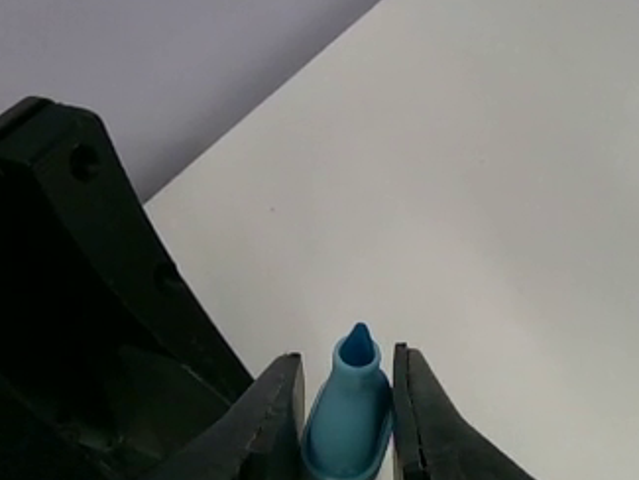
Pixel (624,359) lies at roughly 37.3 cm from the camera.
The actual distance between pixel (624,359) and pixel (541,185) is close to 11.8 cm.
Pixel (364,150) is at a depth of 54.2 cm.
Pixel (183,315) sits 18.3 cm from the camera.
